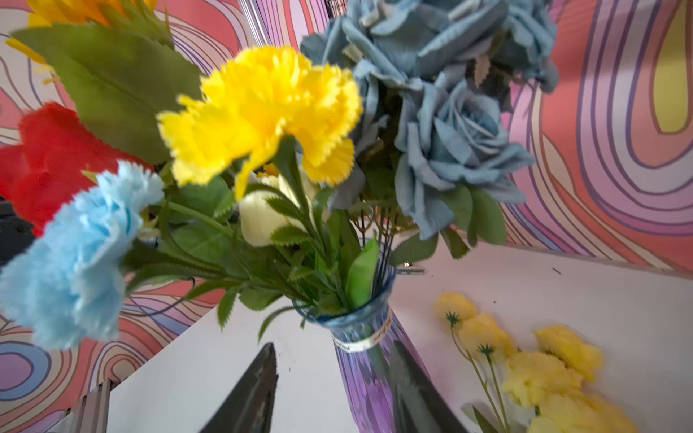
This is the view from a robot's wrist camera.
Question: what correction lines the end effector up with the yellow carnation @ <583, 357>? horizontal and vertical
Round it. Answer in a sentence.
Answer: In the wrist camera view, aligning the jaws with the yellow carnation @ <583, 357> takes a move of 0.27 metres to the right and 0.16 metres down.

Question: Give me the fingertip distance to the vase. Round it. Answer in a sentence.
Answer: Measured at the fingertips, my distance to the vase is 0.12 metres.

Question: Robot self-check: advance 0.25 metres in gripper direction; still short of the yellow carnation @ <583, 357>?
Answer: No.

